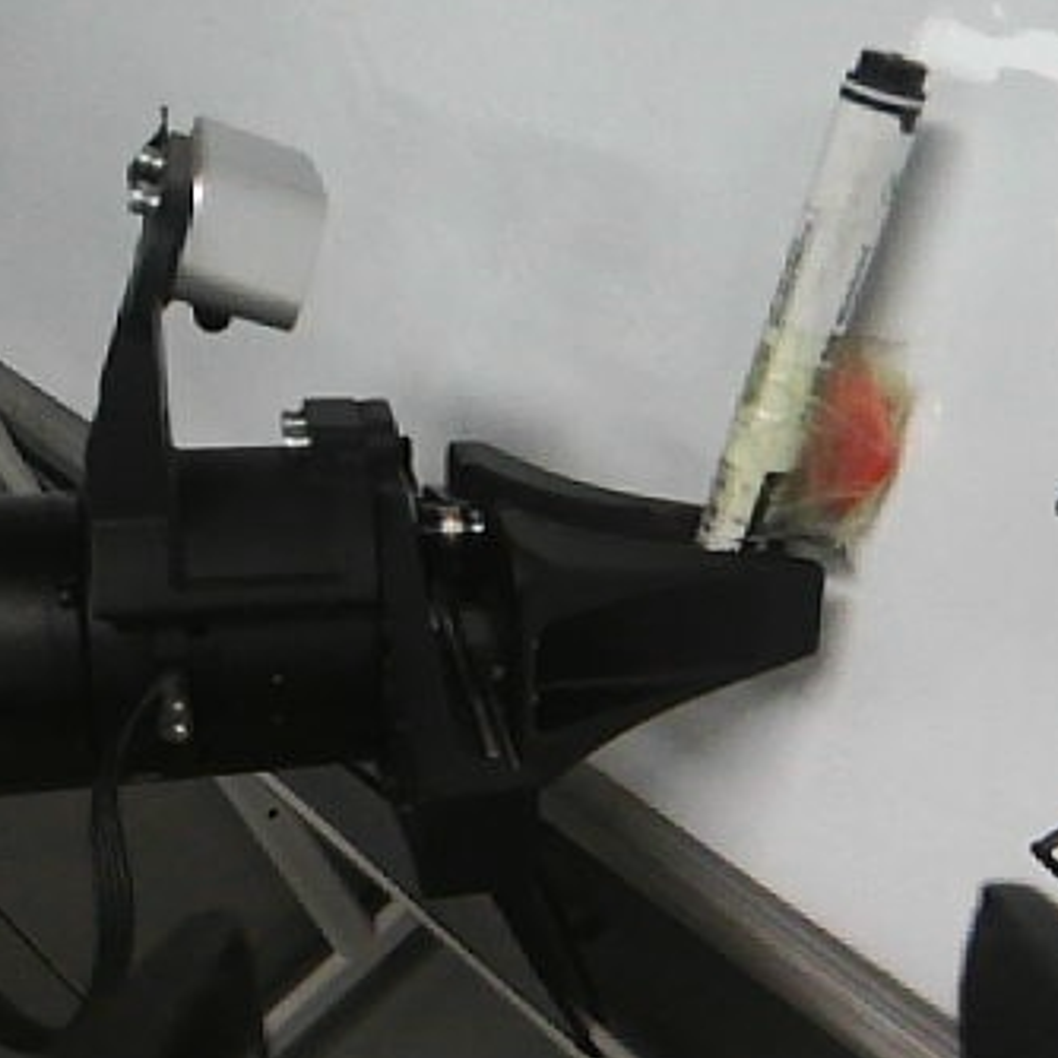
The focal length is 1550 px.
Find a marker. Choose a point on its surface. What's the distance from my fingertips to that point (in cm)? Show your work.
Where the fingertips would meet: pixel (620, 1012), depth ≈ 11.7 cm
Marker: pixel (847, 204), depth ≈ 28.8 cm
Ahead = object depth − fingertip depth = 28.8 − 11.7 = 17.1 cm
Right of the fingertips ≈ 4.3 cm
Down from the fingertips ≈ -10.3 cm
Straight-line distance = √(ahead² + right² + down²) = √(17.1² + 4.3² + (-10.3)²) = 20.4 cm
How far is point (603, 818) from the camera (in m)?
0.39
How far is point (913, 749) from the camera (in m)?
0.32
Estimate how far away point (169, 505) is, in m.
0.27
